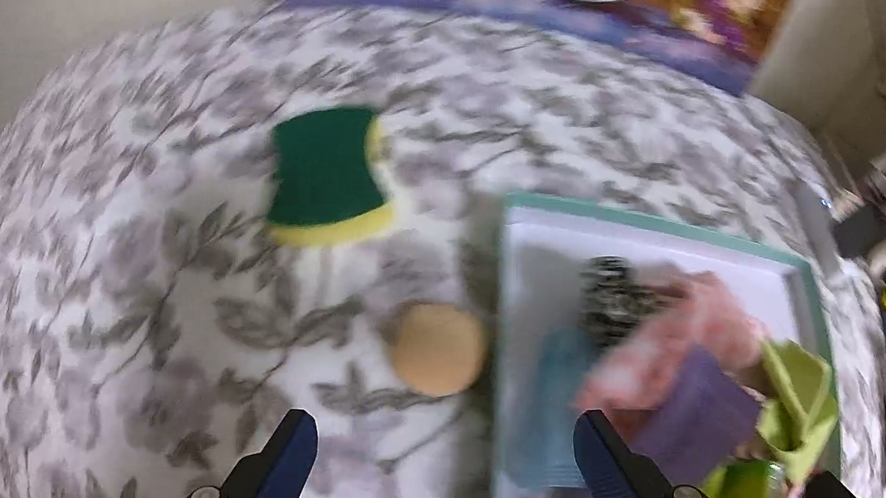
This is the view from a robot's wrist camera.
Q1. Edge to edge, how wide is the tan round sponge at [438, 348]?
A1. 4.7cm

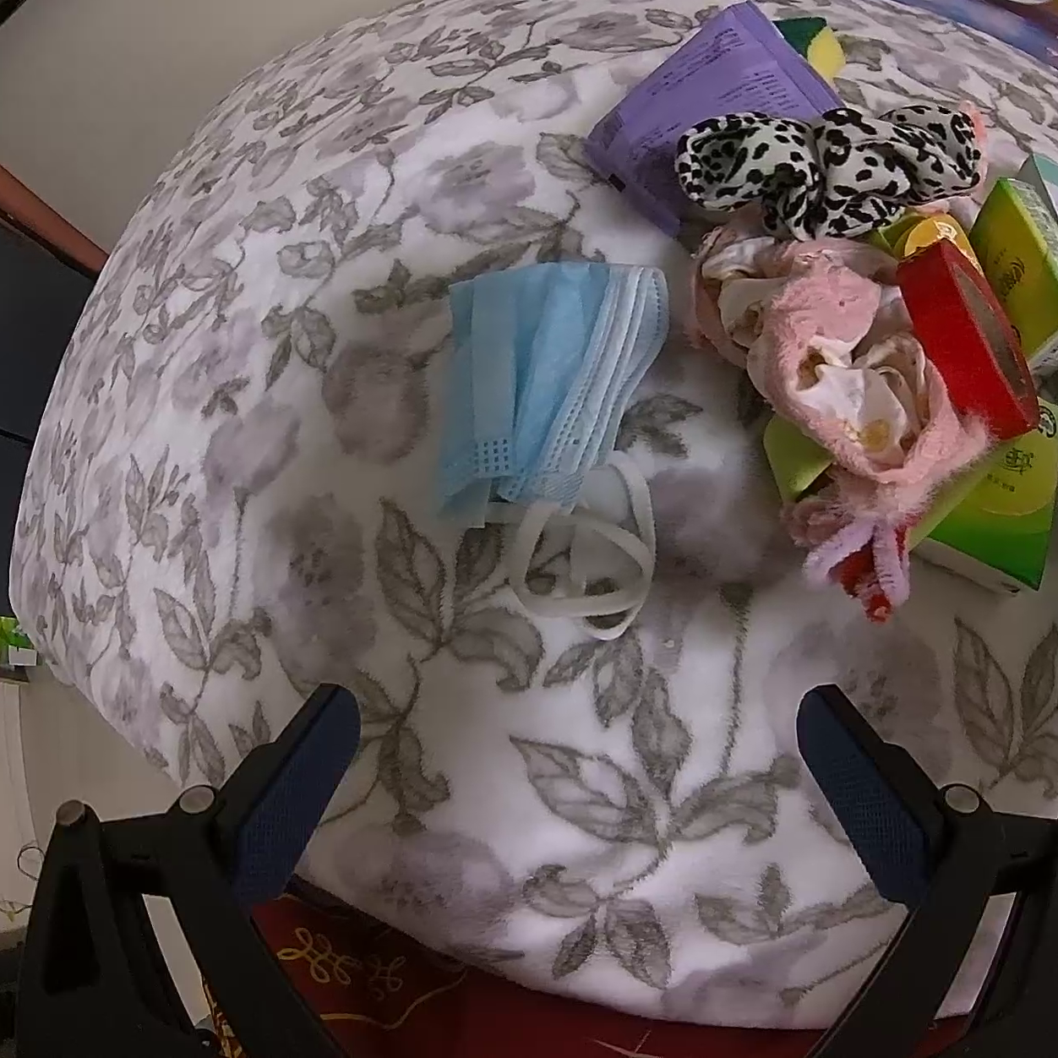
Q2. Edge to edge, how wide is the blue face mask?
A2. 5.4cm

